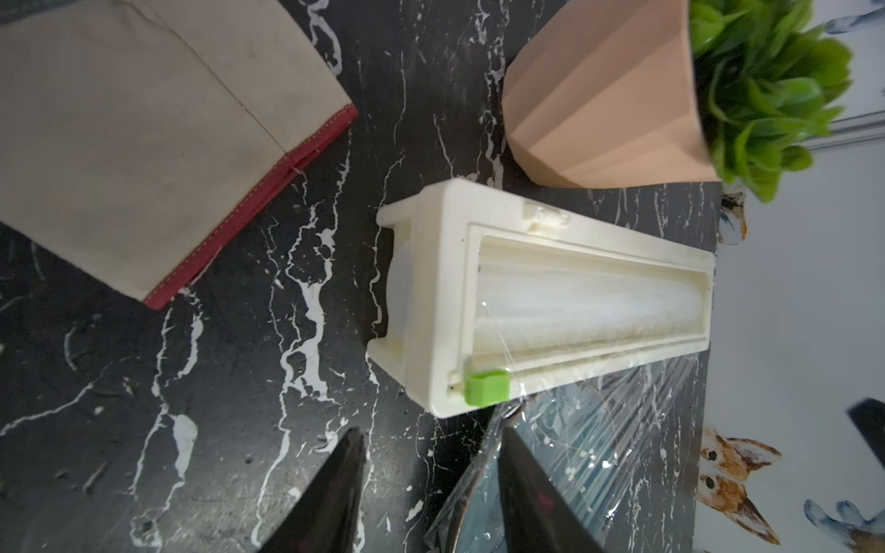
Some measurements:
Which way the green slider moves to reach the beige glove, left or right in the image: left.
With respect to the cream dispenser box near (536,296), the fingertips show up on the left side of the frame.
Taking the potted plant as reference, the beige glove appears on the left side in the photo.
